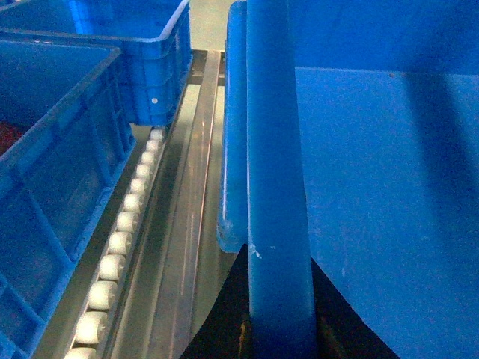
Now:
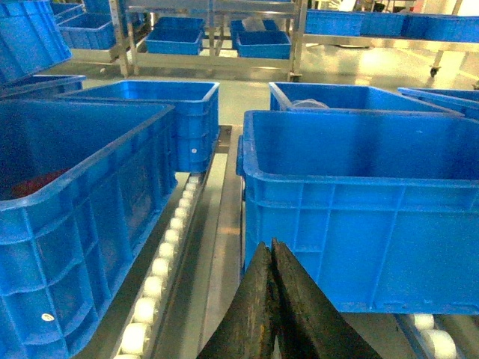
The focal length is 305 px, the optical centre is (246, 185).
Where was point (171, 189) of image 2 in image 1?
[126, 153]
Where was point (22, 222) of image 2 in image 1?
out of view
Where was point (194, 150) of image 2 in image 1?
[154, 100]
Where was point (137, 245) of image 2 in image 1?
[80, 242]
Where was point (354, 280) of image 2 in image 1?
hidden
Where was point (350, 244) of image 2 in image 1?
hidden
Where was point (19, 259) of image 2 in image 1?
out of view
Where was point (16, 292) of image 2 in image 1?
out of view
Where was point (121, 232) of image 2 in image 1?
[52, 244]
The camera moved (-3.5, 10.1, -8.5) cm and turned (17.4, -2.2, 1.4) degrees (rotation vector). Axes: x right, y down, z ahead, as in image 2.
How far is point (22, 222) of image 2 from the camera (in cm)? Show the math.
In image 1: out of view, so can't triangulate
Depth ~ 21.2 cm
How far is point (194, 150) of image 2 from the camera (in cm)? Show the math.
In image 1: (154, 100)
Lens distortion: small
Without the rotation = (154, 100) rotated by (-17.4, 2.2, -1.4) degrees = (169, 197)
Disparity in y = 197 - 150 = 47 px
Pixels from centre = 197 - 185 = 12 px
Depth = (focal length * move down - pixels from centre * move ahead) / disparity = (305 * 10.1 - 12 * (-8.5)) / 47 = (3080.5 - (-102)) / 47 = 3182.5 / 47 = 67.7 cm
